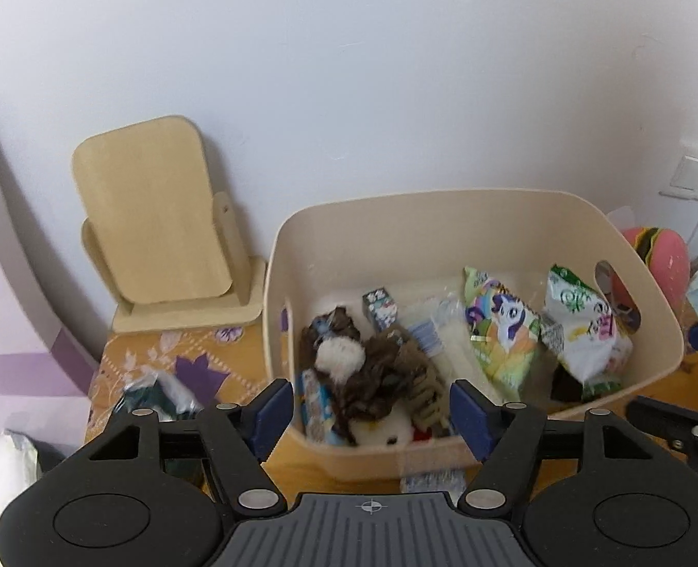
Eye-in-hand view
Query: Depth of the wooden stand at (158, 226) from the viewer, in metres?
Result: 0.333 metres.
Query: Distance from the wooden stand at (158, 226) to the beige bin at (477, 205), in metres?
Result: 0.298 metres.
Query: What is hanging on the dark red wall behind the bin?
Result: The wall is actually plain white, with nothing hanging behind the bin.
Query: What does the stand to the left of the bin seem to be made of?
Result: Light-coloured wood
Query: Can you tell how far the dark green packet at (158, 396) is from the camera, in metres?
Result: 0.271 metres.
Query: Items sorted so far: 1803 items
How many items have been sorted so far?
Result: So far, 1803 items have been sorted.
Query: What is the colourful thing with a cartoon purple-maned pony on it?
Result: It is a small packet with a pony design.
Query: Am I right that the white pompom at (353, 365) is closer to the camera than point (499, 243), or not? Write 1 for yes and 0 for no.
Result: 1
